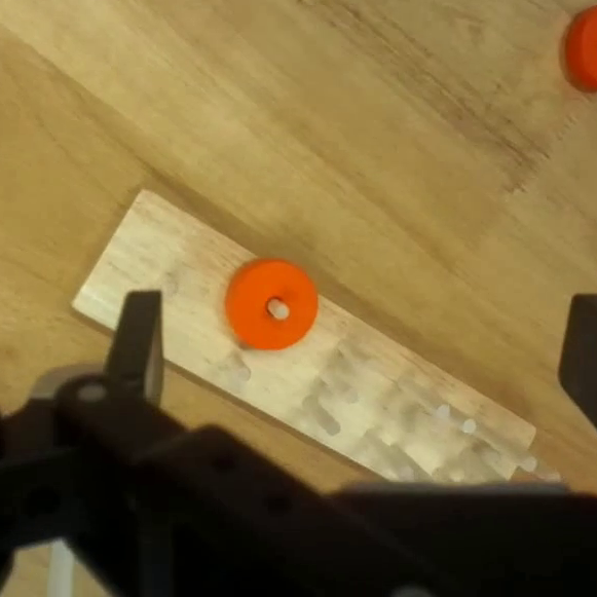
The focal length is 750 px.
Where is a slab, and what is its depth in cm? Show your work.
Position in the image: (142, 253)
Endpoints: (291, 429), (358, 318)
Span in pixels = √((358 − 291)² + (429 − 318)²) = 130 px
Physical span ≈ 5.4 cm
Distance = focal length × physical span / span in pixels = 750 × 5.4 / 130 = 31.2 cm
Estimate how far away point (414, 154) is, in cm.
32.0
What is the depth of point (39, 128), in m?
0.28
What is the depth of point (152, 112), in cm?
29.0
